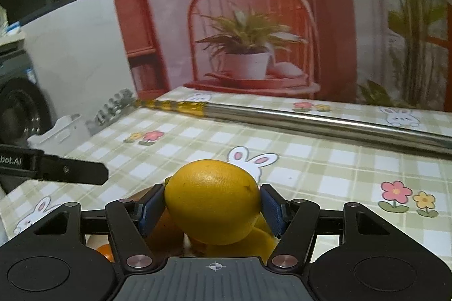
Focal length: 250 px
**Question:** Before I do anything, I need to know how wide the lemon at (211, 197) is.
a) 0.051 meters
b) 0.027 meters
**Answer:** a) 0.051 meters

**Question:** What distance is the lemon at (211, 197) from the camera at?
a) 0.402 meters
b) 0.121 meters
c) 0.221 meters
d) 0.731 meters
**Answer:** b) 0.121 meters

